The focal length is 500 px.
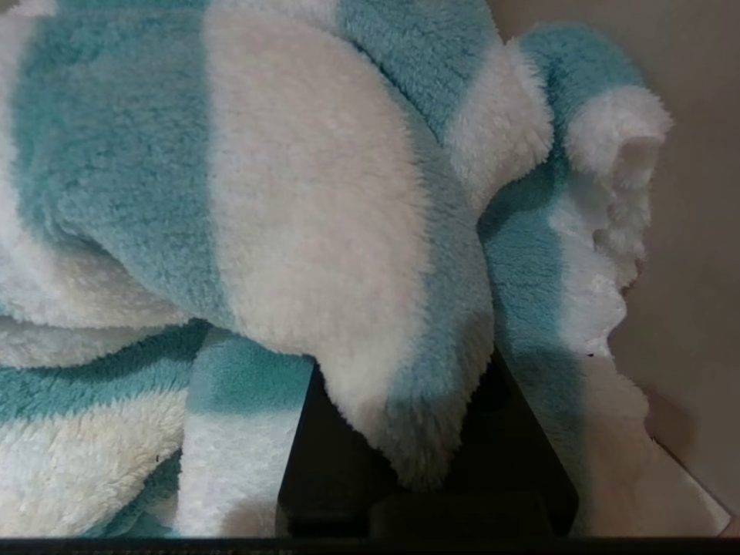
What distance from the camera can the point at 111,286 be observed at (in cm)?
8.5

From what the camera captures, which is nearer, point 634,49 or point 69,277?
point 69,277

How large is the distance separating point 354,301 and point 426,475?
1.12 inches

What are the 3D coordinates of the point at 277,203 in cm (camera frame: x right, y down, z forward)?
(-1.5, -1.2, 7.9)

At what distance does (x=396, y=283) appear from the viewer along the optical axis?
0.080 metres

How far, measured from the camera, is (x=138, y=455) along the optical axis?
11.1 cm

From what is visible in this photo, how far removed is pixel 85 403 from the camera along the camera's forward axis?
108mm

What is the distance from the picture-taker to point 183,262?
0.253ft

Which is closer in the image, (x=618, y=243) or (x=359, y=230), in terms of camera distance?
(x=359, y=230)

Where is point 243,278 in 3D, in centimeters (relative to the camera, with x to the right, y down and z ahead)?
(-2.0, 0.0, 7.9)

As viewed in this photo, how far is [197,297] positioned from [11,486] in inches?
2.77

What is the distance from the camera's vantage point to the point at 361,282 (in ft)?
0.259

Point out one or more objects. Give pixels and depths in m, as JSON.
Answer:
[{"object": "cloth", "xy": [295, 230], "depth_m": 0.079}]

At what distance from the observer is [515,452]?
0.076 metres

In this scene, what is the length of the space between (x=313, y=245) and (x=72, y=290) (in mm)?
42

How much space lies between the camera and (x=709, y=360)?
0.137 metres

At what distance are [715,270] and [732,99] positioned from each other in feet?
0.140
